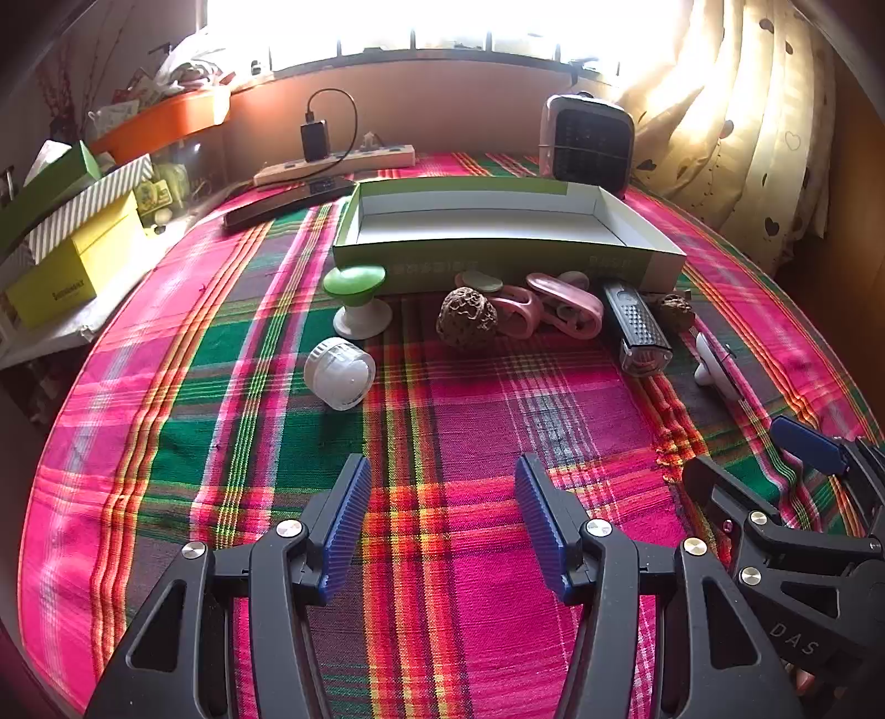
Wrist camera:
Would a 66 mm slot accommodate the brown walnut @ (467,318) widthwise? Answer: Yes.
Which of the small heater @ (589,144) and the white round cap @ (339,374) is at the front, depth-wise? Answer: white round cap
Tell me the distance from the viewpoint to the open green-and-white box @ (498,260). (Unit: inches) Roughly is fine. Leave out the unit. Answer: 7
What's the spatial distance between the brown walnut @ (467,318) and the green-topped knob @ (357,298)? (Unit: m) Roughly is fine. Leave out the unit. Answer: 0.06
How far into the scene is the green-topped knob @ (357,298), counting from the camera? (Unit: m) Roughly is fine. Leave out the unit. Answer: 0.16
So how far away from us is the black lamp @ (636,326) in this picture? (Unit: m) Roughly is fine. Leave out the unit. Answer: 0.15
